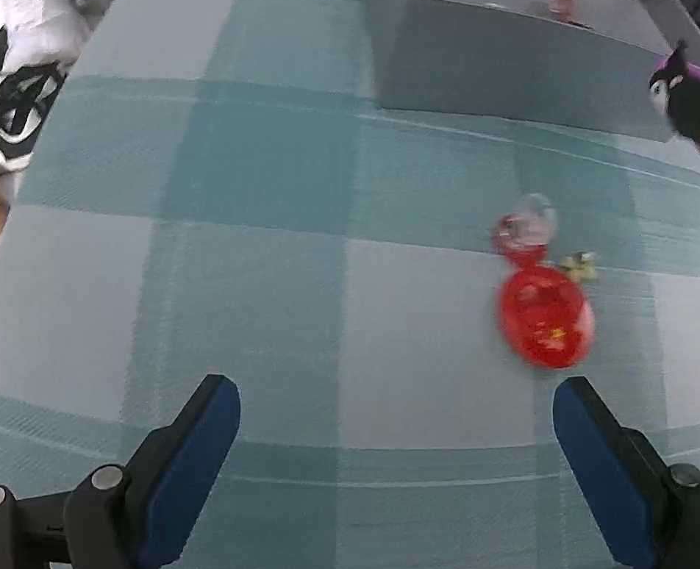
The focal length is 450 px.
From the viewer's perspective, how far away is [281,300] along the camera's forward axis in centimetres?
15.7

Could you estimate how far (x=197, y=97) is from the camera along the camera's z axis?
181 millimetres

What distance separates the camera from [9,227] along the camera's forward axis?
0.490 feet

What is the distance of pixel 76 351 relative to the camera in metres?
0.139

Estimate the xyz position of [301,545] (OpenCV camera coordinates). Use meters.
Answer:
(-0.017, 0.084, 0.129)

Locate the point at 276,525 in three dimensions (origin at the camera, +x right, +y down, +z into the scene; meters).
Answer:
(-0.025, 0.078, 0.131)

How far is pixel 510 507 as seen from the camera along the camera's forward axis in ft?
0.460

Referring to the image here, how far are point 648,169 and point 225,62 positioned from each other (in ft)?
0.746

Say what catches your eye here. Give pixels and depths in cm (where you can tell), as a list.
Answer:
- teal checked cloth [263, 207]: 16.8 cm
- clear red charm [524, 226]
- red badge [544, 321]: 15.9 cm

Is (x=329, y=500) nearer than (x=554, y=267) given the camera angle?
Yes

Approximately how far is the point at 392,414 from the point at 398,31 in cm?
13.7

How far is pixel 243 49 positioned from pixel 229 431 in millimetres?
175

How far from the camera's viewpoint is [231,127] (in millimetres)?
178

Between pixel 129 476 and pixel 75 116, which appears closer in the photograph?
pixel 129 476

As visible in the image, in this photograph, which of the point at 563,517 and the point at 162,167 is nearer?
the point at 563,517

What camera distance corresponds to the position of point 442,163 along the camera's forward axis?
0.186 meters

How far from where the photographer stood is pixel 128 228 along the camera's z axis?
15.7 cm

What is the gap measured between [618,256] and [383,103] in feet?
0.422
